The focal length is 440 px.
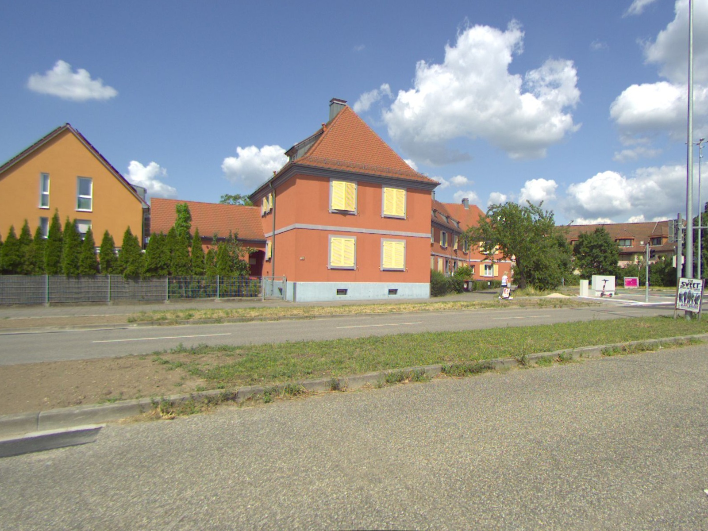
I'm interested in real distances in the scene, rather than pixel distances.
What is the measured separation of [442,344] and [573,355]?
87.3 inches

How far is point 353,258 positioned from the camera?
73.9 ft

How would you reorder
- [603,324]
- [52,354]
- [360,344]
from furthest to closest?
[603,324], [52,354], [360,344]

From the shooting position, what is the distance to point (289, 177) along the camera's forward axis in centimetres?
2206

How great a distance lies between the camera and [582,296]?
26305 millimetres

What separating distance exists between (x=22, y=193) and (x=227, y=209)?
45.8 feet

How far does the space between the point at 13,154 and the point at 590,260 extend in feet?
242

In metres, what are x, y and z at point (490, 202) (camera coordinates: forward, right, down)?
(31.00, 9.92, -4.37)

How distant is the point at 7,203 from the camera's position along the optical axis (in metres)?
29.6

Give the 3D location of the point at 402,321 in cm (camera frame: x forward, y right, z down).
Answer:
(1330, 150, 166)

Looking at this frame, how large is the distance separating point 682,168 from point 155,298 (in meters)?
20.2

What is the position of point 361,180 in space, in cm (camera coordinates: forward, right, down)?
(2275, 41, -427)

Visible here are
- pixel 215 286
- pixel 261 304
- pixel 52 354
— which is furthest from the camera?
pixel 215 286

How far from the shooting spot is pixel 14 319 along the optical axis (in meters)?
13.6

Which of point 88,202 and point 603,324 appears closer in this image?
point 603,324

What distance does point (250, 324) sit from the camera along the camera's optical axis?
13450 mm

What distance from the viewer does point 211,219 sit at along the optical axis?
88.1ft

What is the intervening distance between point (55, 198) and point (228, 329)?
25.7 m

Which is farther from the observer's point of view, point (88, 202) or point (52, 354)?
point (88, 202)

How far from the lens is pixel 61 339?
34.2 ft

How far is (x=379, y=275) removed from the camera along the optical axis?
2316cm

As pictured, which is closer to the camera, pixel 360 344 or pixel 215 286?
pixel 360 344

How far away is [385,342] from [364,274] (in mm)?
15226
